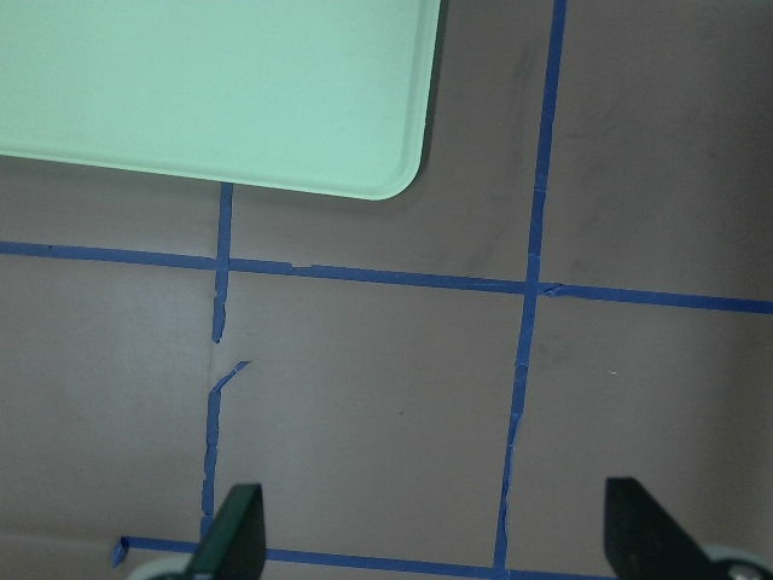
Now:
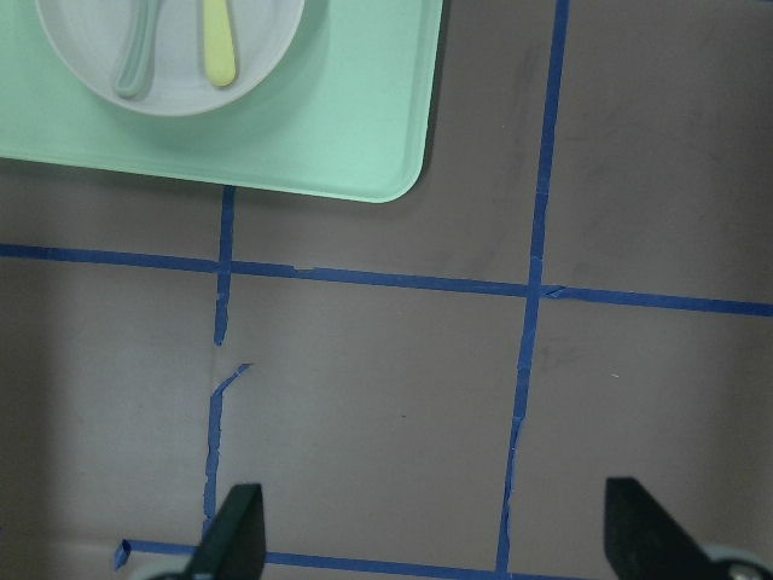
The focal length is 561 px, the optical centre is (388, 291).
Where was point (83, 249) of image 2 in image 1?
[82, 246]
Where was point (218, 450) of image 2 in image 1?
[216, 447]
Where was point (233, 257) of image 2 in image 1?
[231, 255]
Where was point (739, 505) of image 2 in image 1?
[737, 503]
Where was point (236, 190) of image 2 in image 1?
[234, 187]
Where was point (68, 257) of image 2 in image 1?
[67, 255]
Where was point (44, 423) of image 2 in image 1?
[42, 420]
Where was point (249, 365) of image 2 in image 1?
[247, 363]
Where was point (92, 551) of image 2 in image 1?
[90, 548]
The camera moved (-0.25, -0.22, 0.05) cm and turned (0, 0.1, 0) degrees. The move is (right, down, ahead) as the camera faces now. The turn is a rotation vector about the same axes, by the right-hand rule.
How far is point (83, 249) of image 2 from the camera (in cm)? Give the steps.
Same point in image 1: (82, 246)
Lens distortion: small
Without the rotation = (82, 246) rotated by (0, -0.1, 0) degrees = (81, 246)
Parallax in y = 246 − 249 = -3 px, too small to triangulate
Depth ≈ 43.8 cm
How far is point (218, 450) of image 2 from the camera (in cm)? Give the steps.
Same point in image 1: (216, 447)
Lens distortion: small
Without the rotation = (216, 447) rotated by (0, -0.1, 0) degrees = (215, 447)
Parallax in x = 215 − 218 = -3 px, too small to triangulate
Depth ≈ 44.8 cm
